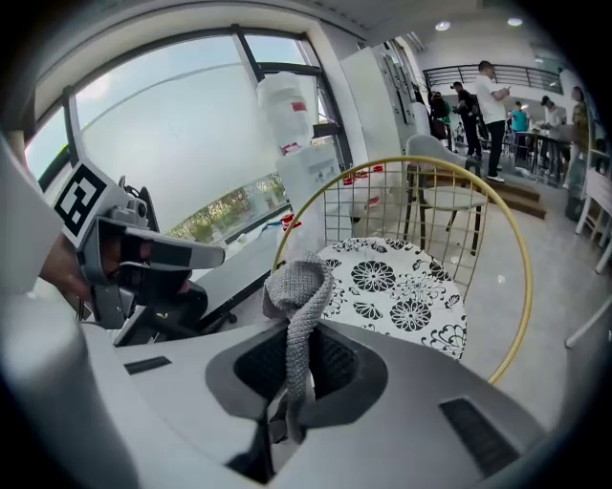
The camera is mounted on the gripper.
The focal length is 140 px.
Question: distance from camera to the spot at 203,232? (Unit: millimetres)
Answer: 1140 millimetres

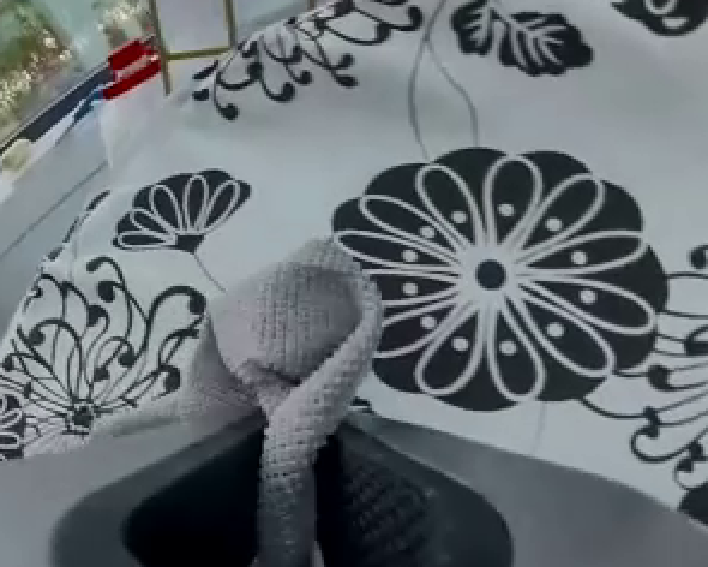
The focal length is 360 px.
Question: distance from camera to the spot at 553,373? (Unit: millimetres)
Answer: 102 millimetres

